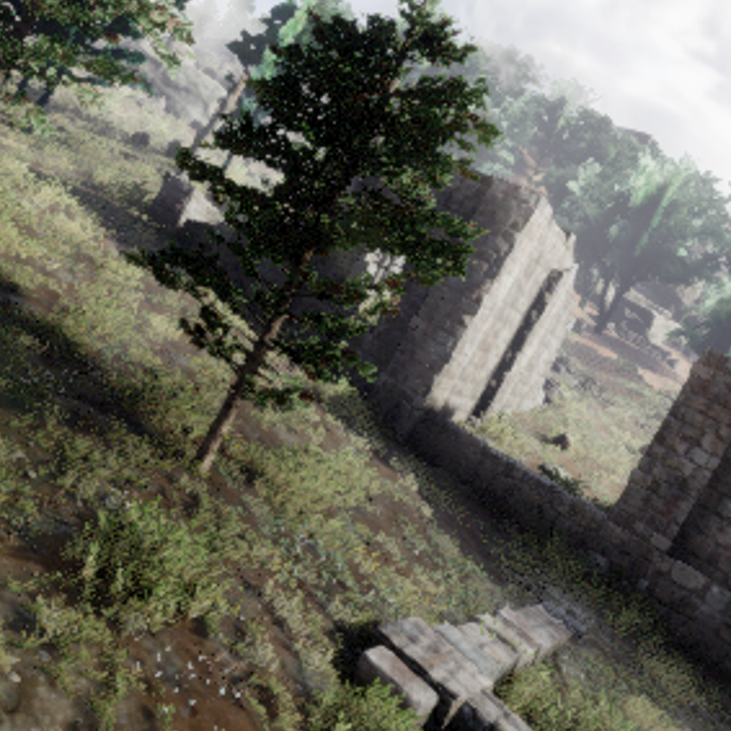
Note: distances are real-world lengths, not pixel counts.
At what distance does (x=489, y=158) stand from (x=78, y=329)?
6280cm

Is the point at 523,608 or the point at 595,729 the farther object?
the point at 523,608

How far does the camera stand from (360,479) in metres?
16.0

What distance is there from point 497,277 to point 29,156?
1466 centimetres

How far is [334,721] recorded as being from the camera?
912 centimetres

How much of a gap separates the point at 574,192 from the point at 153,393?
228ft

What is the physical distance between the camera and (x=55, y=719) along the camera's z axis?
6996mm

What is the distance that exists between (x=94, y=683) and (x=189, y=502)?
4.11 m

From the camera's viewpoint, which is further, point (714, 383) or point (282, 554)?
point (714, 383)

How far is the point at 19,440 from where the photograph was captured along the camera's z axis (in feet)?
34.2

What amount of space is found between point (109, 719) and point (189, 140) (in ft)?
144

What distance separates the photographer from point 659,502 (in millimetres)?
19048

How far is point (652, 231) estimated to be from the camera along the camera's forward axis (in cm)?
5790

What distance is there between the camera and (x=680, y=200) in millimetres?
57272

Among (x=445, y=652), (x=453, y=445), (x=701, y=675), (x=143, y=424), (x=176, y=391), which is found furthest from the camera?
(x=453, y=445)

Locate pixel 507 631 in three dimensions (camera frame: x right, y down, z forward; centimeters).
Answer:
(209, 403, 1368)

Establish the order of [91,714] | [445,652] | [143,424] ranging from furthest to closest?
[143,424] > [445,652] > [91,714]

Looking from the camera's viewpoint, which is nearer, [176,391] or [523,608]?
[176,391]

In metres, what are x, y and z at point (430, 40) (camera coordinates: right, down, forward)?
(0.83, -4.42, 10.94)

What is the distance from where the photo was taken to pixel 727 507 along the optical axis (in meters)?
18.8

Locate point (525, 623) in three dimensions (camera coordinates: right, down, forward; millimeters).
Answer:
(2534, 4180, 14642)

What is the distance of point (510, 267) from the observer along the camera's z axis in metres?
20.9

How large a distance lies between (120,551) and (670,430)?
544 inches
